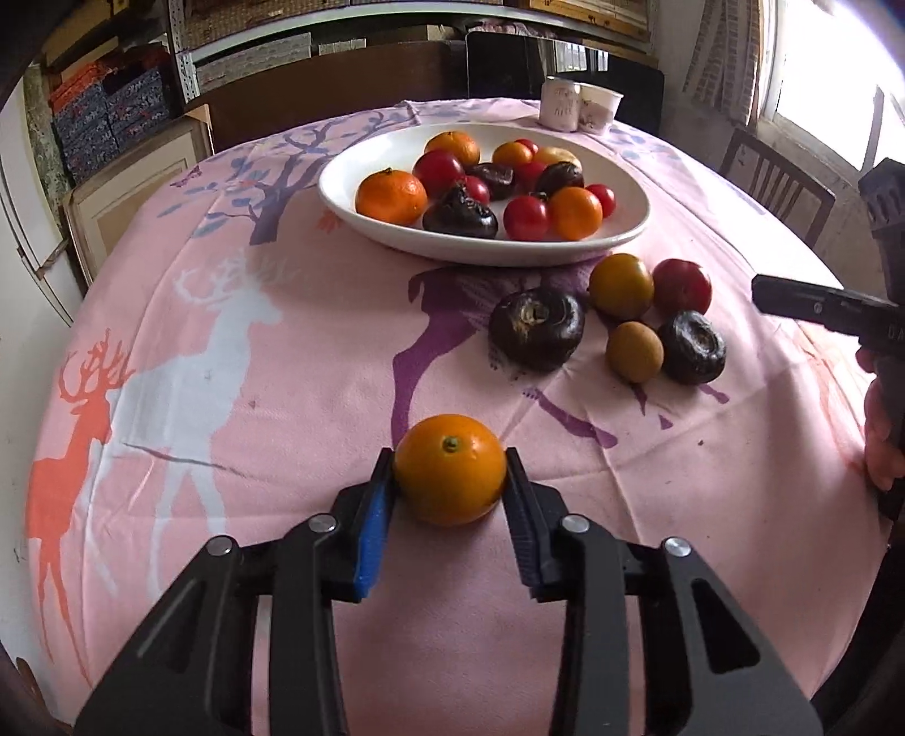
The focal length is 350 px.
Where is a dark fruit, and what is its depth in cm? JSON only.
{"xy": [535, 325], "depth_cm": 15.1}
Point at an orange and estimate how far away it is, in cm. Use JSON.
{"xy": [447, 461], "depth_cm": 9.8}
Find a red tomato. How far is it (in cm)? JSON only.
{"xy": [526, 218], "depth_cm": 18.8}
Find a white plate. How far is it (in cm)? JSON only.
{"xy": [397, 149], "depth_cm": 28.3}
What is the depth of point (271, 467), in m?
0.13
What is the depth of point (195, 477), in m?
0.12
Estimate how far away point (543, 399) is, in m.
0.15
